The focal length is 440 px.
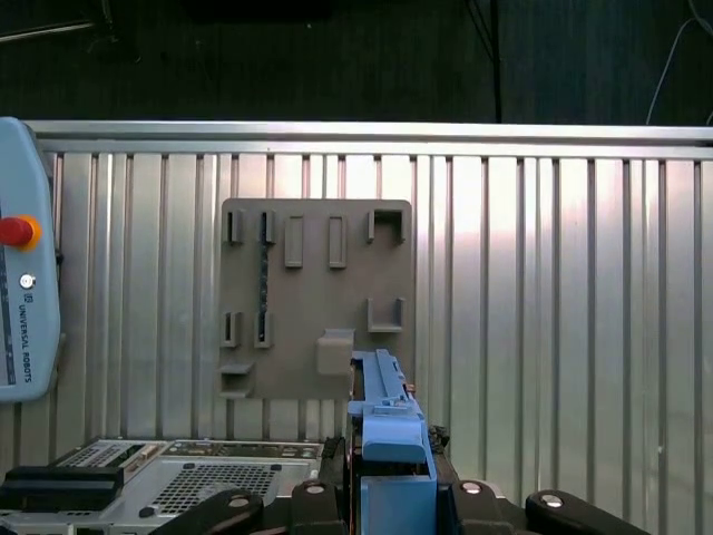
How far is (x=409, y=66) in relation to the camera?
1.320 metres

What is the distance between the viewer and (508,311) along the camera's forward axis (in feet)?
1.591

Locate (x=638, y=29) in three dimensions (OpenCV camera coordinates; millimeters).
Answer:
(870, -749, 1343)

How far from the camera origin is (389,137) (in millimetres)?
494

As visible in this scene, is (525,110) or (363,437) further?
(525,110)

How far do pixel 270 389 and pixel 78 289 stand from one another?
243 mm

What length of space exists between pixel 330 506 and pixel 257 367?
15.49 inches

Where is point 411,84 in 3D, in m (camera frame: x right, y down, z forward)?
(0.165, -0.566, 1.318)

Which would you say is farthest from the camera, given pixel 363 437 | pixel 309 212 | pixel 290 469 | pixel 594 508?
pixel 309 212

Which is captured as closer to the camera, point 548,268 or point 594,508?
point 594,508

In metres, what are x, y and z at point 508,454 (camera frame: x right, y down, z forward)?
(0.167, 0.199, 0.481)

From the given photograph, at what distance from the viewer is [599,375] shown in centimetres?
48.3

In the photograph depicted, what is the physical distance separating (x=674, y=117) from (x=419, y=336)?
1.351 metres

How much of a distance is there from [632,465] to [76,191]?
27.12 inches

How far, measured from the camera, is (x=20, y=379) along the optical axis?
0.447 m

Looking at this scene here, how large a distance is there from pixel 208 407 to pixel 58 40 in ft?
4.636

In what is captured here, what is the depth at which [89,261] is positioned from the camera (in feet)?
1.606

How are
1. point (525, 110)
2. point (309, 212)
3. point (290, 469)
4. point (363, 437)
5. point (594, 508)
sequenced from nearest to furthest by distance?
point (594, 508), point (363, 437), point (290, 469), point (309, 212), point (525, 110)

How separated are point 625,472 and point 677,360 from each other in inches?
5.36

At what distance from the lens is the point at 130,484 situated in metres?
0.371

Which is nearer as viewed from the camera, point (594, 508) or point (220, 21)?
point (594, 508)

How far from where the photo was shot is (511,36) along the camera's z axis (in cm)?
133.2

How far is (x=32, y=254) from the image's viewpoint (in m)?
0.448
